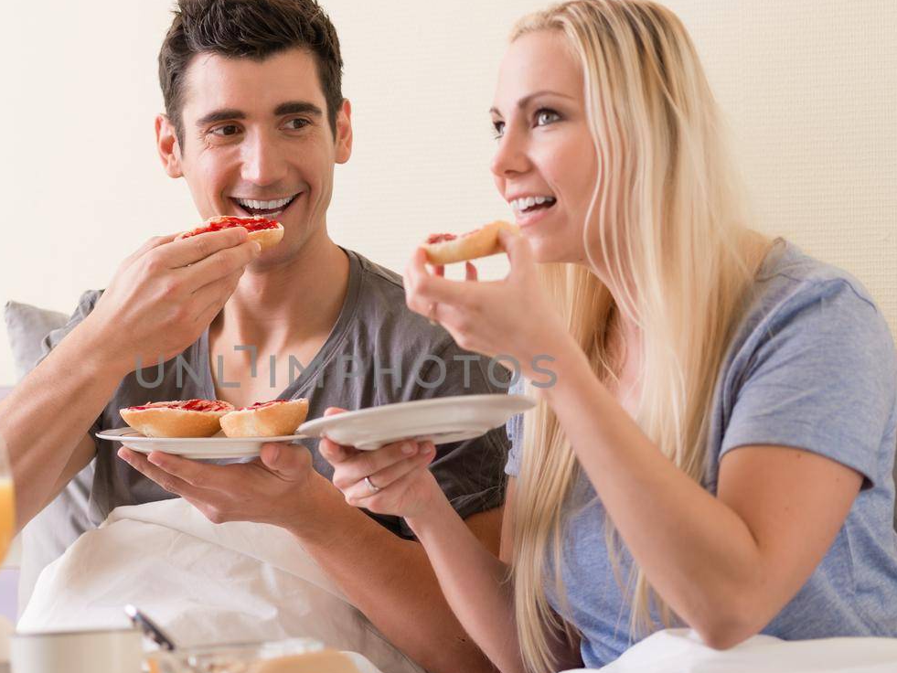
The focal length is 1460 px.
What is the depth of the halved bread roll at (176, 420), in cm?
196.4
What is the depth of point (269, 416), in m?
1.904
